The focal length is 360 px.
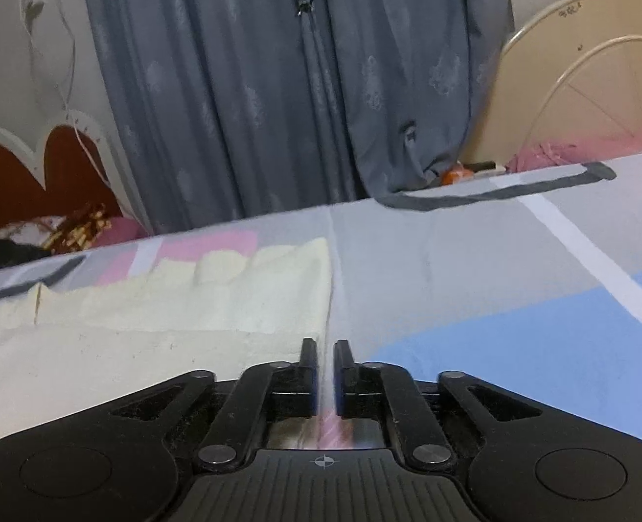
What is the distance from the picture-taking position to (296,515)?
4.3 cm

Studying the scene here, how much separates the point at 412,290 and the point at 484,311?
4.4 cm

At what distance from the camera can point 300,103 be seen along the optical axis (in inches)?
41.14

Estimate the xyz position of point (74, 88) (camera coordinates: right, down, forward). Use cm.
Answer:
(-91.5, -63.7, 100.4)

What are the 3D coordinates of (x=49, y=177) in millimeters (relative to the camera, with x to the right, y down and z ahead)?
(-1069, -327, 1111)

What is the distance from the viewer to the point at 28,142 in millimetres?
1052

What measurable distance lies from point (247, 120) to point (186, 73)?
248mm

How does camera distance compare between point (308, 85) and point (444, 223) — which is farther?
point (308, 85)

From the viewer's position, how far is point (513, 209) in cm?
25.1

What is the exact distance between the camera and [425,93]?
0.930m

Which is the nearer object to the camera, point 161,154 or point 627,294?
point 627,294

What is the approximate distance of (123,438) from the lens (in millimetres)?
55

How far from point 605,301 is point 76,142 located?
146.6 cm

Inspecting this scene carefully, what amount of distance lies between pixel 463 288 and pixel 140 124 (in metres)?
1.161

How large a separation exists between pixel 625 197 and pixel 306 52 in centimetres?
96.1

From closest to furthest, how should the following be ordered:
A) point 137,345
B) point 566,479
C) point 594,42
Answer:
point 566,479, point 137,345, point 594,42

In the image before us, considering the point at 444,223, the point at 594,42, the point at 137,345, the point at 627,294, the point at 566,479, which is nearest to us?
the point at 566,479

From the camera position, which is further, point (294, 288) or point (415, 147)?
point (415, 147)

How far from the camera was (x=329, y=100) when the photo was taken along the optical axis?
100.9 centimetres

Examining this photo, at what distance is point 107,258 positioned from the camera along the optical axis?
0.329m

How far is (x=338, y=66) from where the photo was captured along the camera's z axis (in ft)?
3.089

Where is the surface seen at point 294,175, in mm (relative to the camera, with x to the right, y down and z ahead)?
(-87, -280, 1160)

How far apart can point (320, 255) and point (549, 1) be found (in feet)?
4.153
